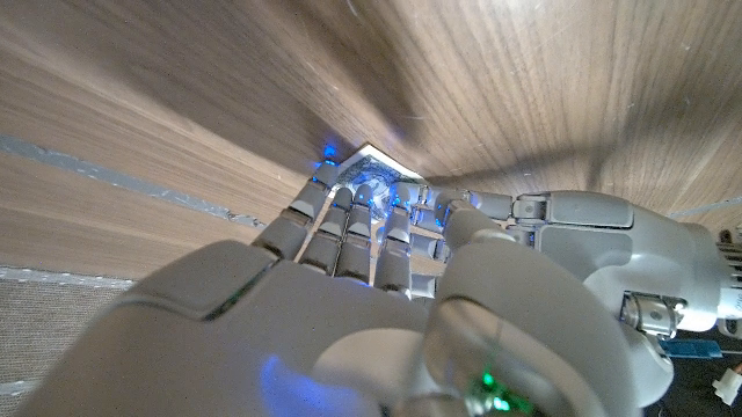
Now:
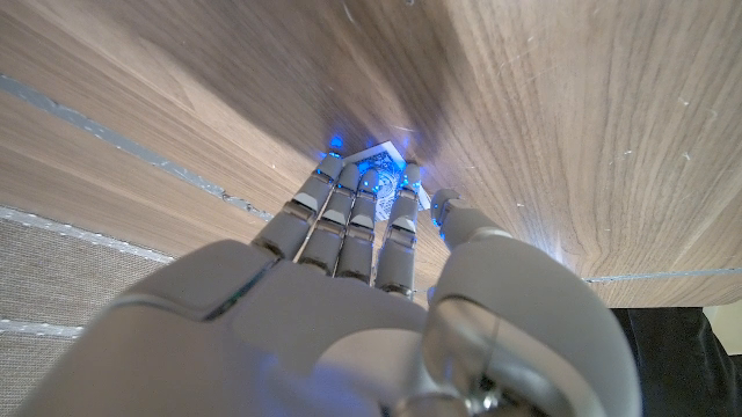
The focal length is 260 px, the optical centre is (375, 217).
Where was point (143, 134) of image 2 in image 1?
[139, 167]
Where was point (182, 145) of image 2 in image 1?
[182, 171]
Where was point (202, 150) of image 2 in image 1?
[203, 172]
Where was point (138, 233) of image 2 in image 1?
[141, 268]
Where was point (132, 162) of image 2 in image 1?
[130, 197]
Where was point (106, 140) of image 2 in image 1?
[100, 179]
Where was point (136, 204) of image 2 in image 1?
[137, 239]
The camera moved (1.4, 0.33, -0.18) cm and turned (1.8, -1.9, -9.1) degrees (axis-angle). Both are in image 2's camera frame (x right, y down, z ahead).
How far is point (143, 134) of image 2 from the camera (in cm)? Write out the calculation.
Same point in image 1: (139, 167)
Lens distortion: small
With the camera's turn undone = (139, 167) rotated by (-1.8, 1.9, 9.1) degrees = (166, 142)
Parallax in x = 166 - 143 = 23 px
Pixels from centre = 166 - 375 = -209 px
Depth = (focal length × move right - pixels from centre × move ahead) / parallax = (260 × 1.4 - (-209) × (-0.18)) / 23 = (364 - 37.62) / 23 = 326.38 / 23 = 14.2 cm
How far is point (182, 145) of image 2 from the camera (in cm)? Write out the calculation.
Same point in image 1: (182, 171)
Lens distortion: small
With the camera's turn undone = (182, 171) rotated by (-1.8, 1.9, 9.1) degrees = (205, 152)
Parallax in x = 205 - 182 = 23 px
Pixels from centre = 205 - 375 = -170 px
Depth = (focal length × move right - pixels from centre × move ahead) / parallax = (260 × 1.4 - (-170) × (-0.18)) / 23 = (364 - 30.6) / 23 = 333.4 / 23 = 14.5 cm
